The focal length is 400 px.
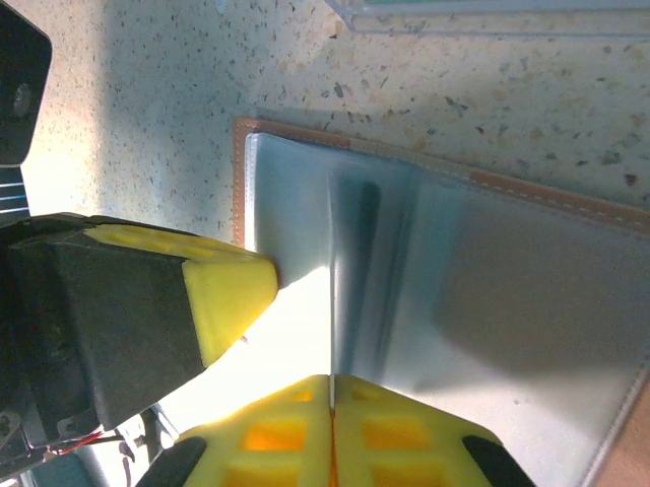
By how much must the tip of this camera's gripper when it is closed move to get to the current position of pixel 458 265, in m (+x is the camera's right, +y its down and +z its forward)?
(0.035, -0.030, 0.016)

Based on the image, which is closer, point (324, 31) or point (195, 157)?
point (324, 31)

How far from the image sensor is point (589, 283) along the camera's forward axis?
0.09 meters

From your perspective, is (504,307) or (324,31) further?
(324,31)

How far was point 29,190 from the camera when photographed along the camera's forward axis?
490 millimetres

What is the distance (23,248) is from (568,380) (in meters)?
0.14

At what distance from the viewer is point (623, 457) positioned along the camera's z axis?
91 millimetres

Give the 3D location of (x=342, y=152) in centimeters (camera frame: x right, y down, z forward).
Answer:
(0.5, -3.1, 12.8)

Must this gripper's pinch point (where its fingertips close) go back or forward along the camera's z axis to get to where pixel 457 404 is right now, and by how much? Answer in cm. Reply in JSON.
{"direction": "forward", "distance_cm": 2.6}

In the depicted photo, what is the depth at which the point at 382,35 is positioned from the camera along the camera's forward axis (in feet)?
0.36

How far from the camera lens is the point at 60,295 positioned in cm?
10.8

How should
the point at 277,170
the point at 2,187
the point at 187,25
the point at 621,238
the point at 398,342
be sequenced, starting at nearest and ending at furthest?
the point at 621,238 → the point at 398,342 → the point at 277,170 → the point at 187,25 → the point at 2,187

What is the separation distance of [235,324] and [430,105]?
0.288ft

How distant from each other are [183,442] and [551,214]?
8.9 centimetres

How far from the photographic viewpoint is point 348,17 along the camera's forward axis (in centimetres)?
11.6

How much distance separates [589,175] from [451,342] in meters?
0.06

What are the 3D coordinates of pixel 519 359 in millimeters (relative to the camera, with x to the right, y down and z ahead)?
(50, 29, 103)

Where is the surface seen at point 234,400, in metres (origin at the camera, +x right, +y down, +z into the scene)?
(-0.053, 0.087, 0.226)

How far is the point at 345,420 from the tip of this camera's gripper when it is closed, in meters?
0.03

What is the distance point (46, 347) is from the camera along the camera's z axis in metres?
0.11

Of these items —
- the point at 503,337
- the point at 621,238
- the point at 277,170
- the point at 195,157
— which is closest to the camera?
the point at 621,238

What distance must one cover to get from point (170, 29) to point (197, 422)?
24.2 centimetres

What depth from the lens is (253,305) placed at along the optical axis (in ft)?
0.45

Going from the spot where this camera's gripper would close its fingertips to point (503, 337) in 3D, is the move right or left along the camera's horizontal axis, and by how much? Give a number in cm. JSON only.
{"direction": "right", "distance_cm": 4.6}

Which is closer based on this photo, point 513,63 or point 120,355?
point 513,63

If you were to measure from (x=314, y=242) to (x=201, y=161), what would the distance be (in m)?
0.08

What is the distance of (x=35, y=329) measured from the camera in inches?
4.27
